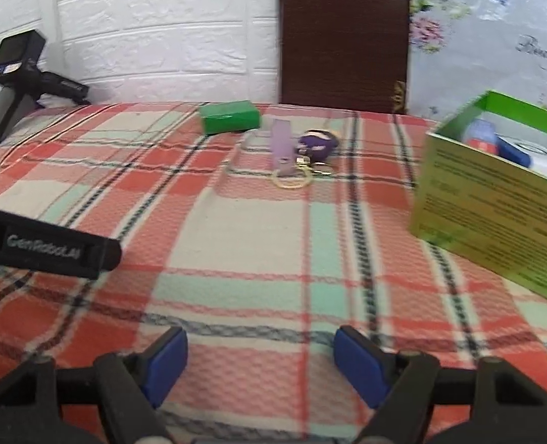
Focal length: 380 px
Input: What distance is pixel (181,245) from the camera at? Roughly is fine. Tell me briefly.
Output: Maybe 214 mm.
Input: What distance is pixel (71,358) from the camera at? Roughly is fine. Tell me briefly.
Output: Maybe 142 mm.
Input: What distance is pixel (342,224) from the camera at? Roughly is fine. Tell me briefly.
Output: Maybe 231 mm.
